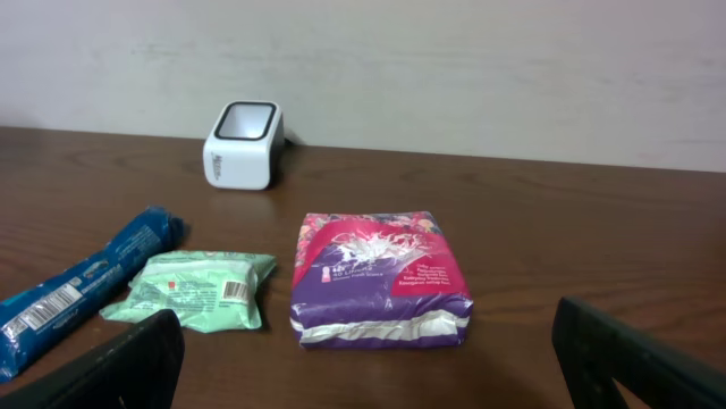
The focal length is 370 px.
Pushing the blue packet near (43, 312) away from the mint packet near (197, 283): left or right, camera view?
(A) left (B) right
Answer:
(A)
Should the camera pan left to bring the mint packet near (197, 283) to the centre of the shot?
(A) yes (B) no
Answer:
(A)
